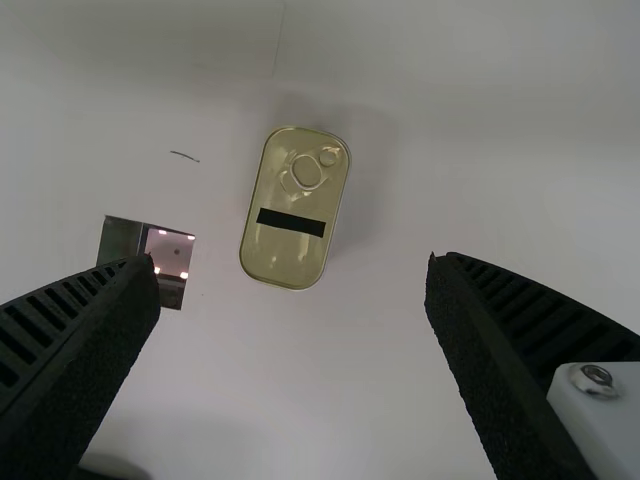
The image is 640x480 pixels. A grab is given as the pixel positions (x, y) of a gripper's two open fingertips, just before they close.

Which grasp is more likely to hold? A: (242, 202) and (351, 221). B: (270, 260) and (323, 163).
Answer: A

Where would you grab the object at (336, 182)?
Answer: [[243, 197], [350, 223]]

